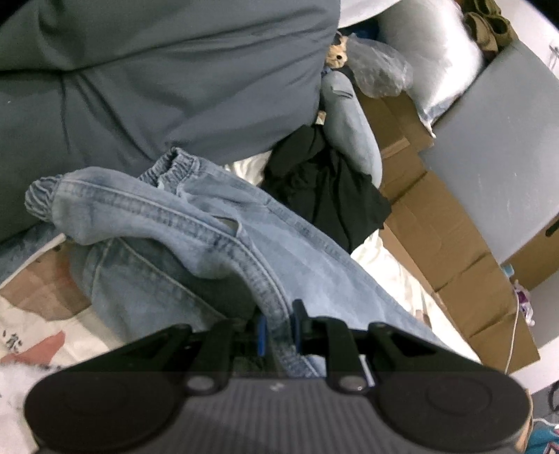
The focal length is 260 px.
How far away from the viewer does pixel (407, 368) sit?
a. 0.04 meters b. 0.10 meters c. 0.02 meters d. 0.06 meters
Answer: d. 0.06 meters
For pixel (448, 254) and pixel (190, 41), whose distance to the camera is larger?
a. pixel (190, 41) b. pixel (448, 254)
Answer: b. pixel (448, 254)
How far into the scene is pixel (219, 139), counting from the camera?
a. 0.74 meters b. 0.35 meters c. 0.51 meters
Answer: b. 0.35 meters
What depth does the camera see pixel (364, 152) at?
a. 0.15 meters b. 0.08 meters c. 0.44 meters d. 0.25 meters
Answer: c. 0.44 meters
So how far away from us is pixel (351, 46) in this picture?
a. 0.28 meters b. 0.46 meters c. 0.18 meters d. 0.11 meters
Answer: b. 0.46 meters
